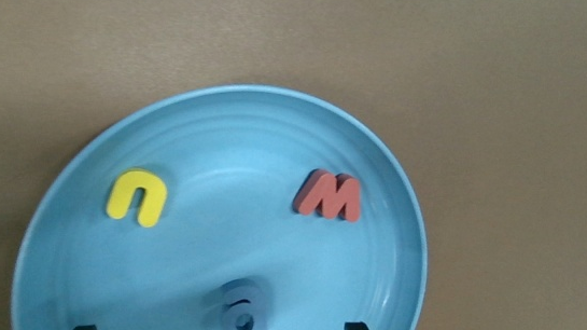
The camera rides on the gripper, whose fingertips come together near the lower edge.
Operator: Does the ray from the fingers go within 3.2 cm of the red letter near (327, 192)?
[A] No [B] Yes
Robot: A
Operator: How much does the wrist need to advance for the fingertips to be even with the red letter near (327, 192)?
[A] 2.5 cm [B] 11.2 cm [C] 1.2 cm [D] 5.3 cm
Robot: D
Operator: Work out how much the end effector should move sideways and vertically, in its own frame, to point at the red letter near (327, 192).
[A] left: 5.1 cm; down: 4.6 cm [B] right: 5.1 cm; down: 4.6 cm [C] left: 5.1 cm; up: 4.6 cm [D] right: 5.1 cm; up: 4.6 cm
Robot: D
